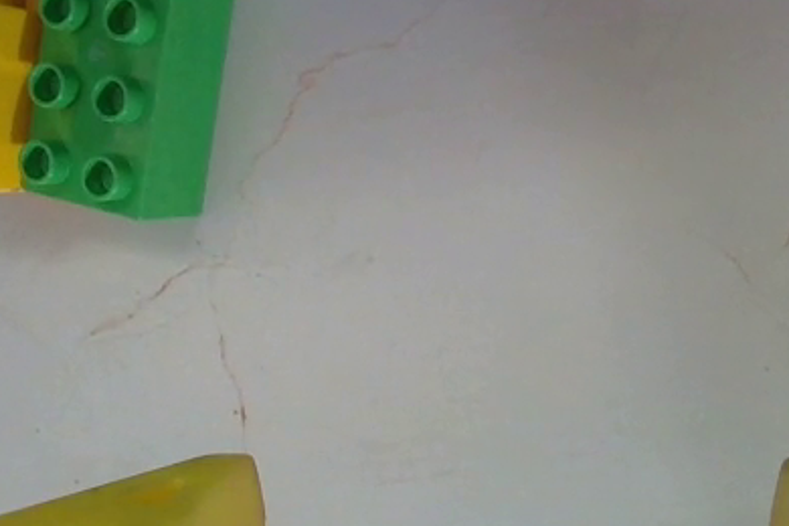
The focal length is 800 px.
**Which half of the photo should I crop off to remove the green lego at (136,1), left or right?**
left

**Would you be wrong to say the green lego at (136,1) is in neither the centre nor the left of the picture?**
yes

